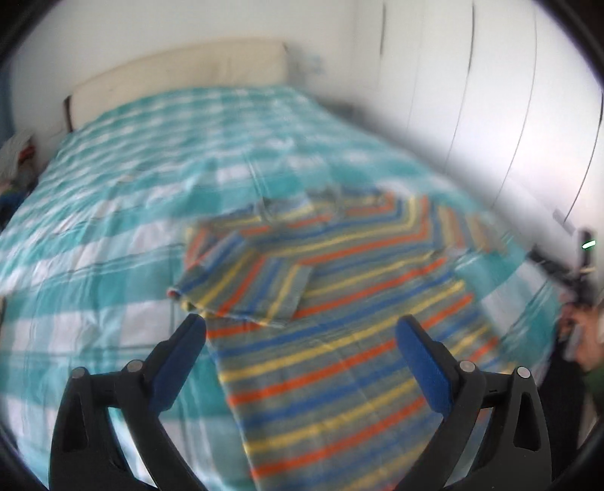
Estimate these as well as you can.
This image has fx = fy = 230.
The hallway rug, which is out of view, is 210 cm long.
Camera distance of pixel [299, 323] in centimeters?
26.6 cm
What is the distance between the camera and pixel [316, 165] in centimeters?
54.6 cm
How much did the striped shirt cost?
I can't tell from the photo how much the striped shirt cost.
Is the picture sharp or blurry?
The picture is blurry, with soft edges on most things in the room.
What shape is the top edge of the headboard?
The top edge of the headboard is gently curved.
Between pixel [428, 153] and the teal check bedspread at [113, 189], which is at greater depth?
pixel [428, 153]
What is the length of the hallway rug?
The hallway rug is 210 cm long.
